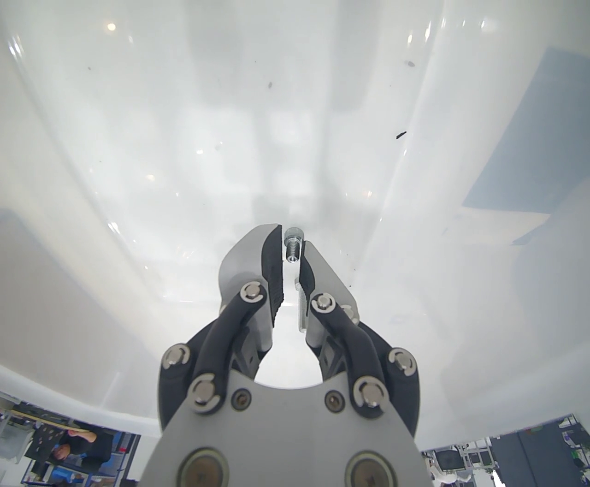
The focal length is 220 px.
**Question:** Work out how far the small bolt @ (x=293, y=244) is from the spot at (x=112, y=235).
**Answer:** Around 13.0 cm.

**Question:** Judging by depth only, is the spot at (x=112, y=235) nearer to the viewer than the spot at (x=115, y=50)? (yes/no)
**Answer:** No.

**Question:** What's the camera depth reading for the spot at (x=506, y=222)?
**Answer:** Around 12.6 cm.

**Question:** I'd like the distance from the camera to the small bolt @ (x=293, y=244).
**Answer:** Around 13.1 cm.

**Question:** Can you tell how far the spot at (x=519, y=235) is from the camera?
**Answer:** Around 13.2 cm.

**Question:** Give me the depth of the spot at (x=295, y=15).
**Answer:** Around 7.2 cm.

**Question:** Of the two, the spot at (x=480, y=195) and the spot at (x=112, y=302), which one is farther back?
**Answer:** The spot at (x=112, y=302).

